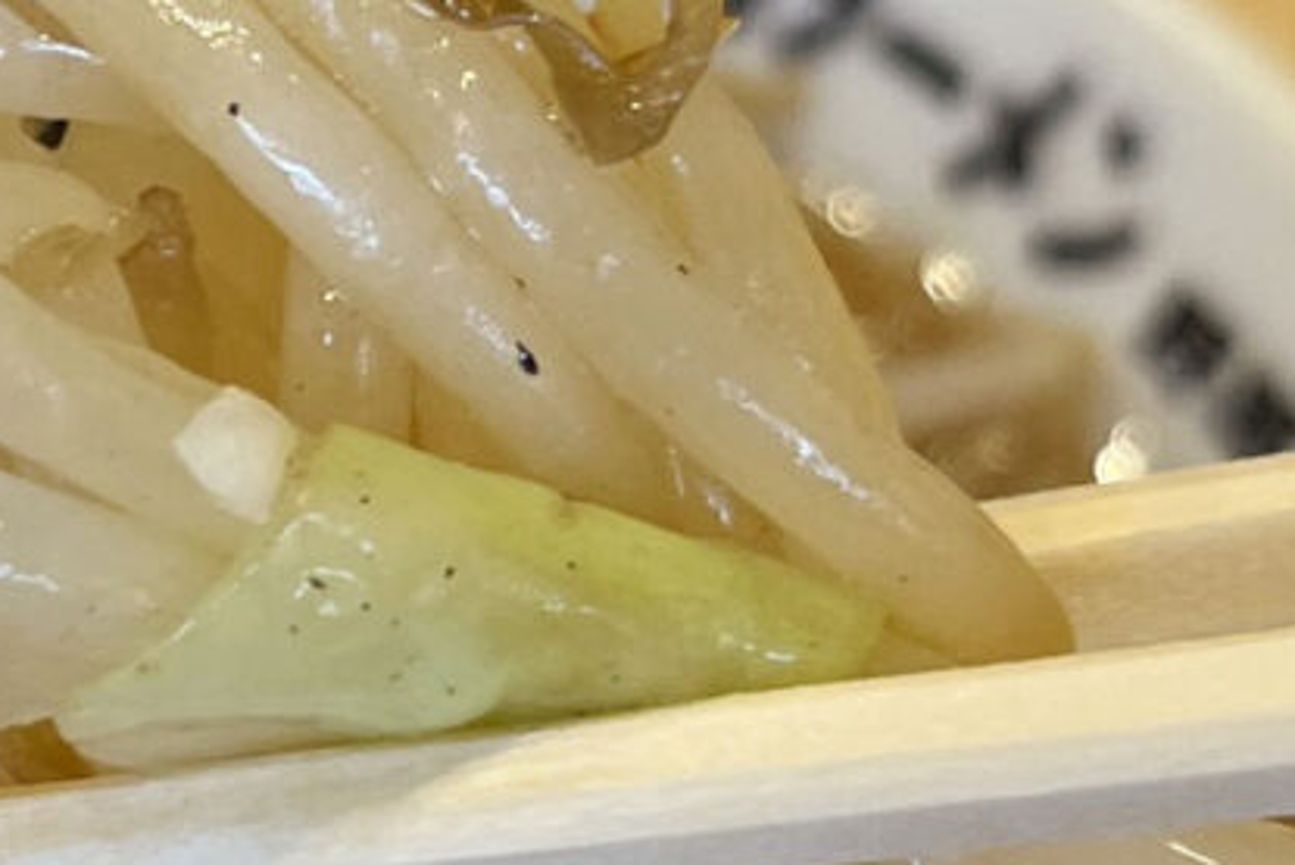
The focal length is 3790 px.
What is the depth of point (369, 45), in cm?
13.4
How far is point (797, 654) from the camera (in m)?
0.136
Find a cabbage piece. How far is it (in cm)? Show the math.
Pixel: (457, 613)
Endpoints: (60, 719), (862, 601)
Apparent size = √((862 − 60)² + (719 − 601)²) = 811 px
Physical size ≈ 2.8 cm
Distance = focal length × physical size / apparent size = 3790 × 2.8 / 811 = 13.1 cm
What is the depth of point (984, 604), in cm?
13.9
